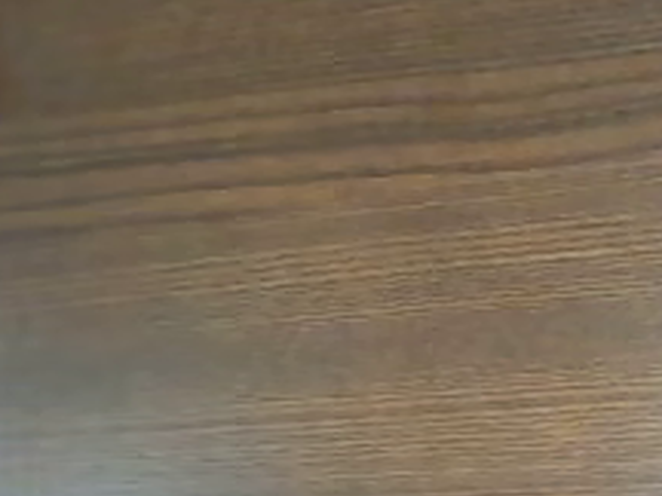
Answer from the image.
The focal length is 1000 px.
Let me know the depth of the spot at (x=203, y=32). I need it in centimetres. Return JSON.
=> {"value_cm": 30.7}
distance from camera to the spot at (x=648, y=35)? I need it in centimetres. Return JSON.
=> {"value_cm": 26.9}
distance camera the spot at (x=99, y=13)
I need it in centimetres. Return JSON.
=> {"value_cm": 31.6}
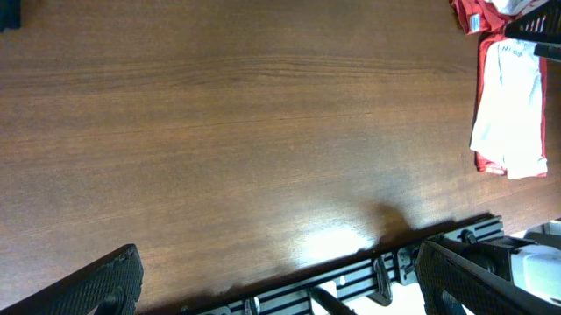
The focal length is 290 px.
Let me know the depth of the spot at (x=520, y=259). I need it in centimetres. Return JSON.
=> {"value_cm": 38.6}
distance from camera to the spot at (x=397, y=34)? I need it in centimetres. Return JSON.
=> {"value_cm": 56.0}
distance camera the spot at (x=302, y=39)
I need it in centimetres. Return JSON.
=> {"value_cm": 48.6}
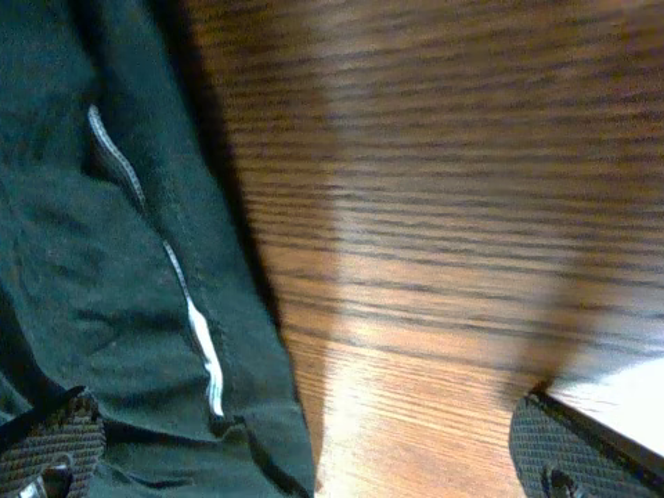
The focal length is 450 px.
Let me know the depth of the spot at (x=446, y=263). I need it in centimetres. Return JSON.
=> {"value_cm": 8.5}
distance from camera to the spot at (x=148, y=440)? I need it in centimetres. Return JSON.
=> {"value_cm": 18.5}
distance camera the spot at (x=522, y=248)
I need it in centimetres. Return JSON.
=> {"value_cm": 7.7}
